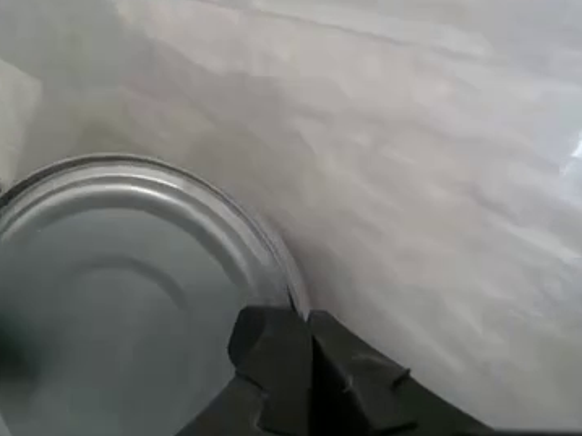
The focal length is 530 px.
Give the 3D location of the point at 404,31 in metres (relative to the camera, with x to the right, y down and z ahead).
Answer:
(0.027, -0.044, 0.127)

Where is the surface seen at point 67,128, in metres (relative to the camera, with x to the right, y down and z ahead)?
(-0.085, -0.034, 0.195)

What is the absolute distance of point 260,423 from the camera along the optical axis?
0.196 feet

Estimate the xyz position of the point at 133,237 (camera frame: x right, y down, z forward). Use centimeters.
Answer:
(-3.7, 0.5, 12.1)

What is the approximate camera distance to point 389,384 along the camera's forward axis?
71 mm

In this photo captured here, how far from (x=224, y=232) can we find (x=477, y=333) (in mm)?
58

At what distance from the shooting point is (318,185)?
13.4cm

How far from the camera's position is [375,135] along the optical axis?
12.8 centimetres

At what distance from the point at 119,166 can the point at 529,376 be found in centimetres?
10.0

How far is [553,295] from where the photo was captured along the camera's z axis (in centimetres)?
10.4

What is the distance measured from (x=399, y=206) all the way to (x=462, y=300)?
2.5 centimetres

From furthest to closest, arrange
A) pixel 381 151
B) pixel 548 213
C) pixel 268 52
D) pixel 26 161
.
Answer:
pixel 26 161
pixel 268 52
pixel 381 151
pixel 548 213

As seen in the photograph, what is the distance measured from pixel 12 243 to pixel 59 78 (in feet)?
0.33

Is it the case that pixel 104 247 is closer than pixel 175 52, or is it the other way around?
pixel 104 247

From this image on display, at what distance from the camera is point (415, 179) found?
0.12m

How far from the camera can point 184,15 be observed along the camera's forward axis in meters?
0.17

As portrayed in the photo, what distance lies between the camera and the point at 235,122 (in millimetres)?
151

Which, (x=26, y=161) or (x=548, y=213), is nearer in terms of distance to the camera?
(x=548, y=213)

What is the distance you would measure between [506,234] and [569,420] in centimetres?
3.7

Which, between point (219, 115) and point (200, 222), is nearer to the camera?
point (200, 222)

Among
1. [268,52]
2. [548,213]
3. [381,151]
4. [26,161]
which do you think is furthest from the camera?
[26,161]

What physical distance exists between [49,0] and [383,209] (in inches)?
6.79

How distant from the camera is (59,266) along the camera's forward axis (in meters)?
0.12
